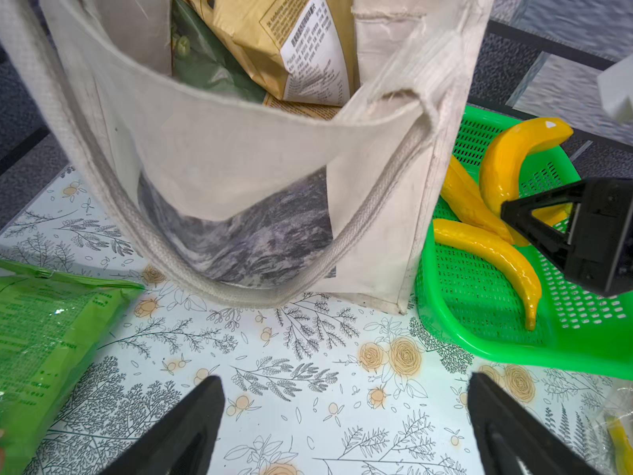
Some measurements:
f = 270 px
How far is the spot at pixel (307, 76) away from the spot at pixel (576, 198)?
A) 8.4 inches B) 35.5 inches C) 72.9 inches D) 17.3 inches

A)

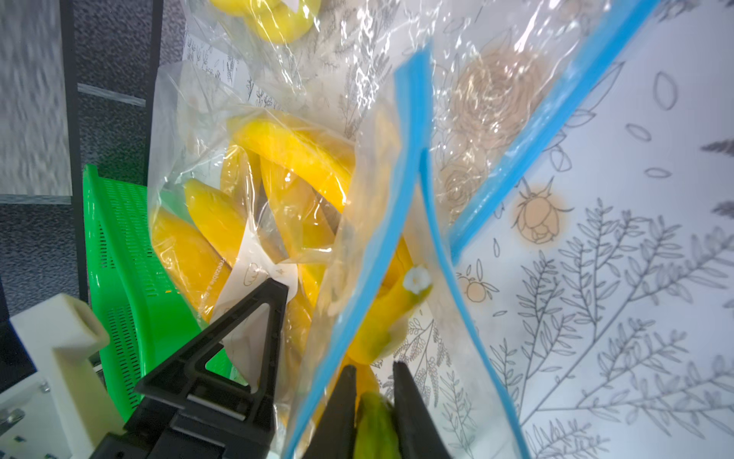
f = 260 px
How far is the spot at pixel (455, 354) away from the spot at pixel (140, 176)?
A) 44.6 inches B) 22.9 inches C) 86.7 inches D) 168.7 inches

B)

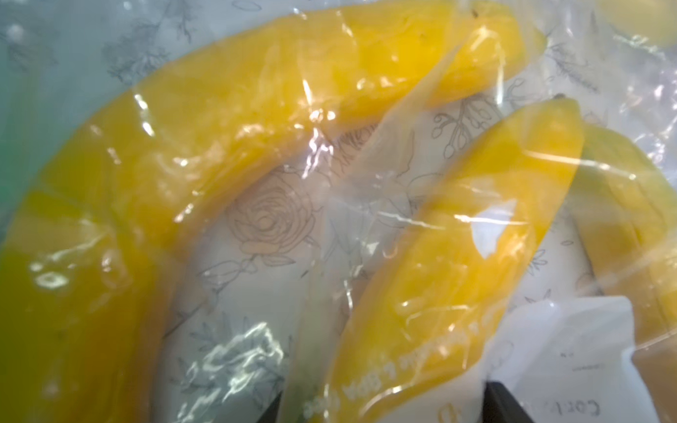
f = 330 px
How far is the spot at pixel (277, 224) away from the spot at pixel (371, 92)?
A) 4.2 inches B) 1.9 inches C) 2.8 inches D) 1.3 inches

B)

